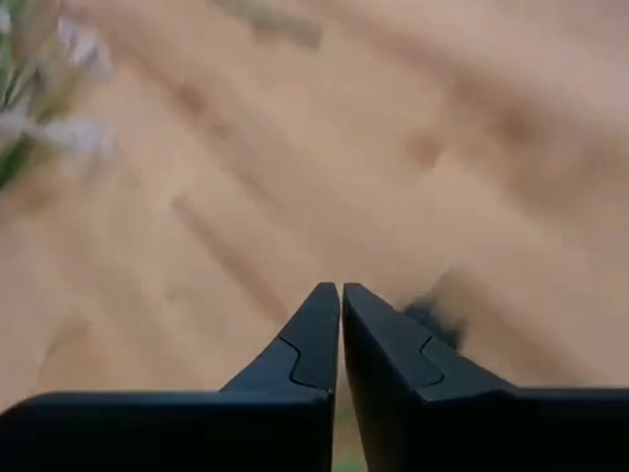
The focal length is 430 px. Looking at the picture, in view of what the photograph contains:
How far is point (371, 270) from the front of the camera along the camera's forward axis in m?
0.225

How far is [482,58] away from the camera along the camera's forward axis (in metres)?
0.239

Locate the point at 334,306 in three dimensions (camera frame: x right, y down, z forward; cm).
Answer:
(0.4, 1.5, 9.0)

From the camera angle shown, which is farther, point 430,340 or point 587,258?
point 587,258

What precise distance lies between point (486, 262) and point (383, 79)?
0.402 feet

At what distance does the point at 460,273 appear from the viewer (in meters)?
0.213

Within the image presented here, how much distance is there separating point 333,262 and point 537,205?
0.106 metres

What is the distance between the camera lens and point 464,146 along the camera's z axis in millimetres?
229

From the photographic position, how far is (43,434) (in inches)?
1.32

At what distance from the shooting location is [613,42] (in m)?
0.221

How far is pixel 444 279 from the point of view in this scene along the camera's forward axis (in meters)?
0.214

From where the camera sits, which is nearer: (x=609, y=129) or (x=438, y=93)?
(x=609, y=129)

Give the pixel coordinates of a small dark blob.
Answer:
(430,319)

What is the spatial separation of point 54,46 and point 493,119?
34.6cm

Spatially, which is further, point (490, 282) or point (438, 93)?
point (438, 93)

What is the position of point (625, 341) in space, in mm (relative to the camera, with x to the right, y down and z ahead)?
(135, 46, 187)

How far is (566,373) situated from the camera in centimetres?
18.9

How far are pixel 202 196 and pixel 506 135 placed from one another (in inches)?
7.03
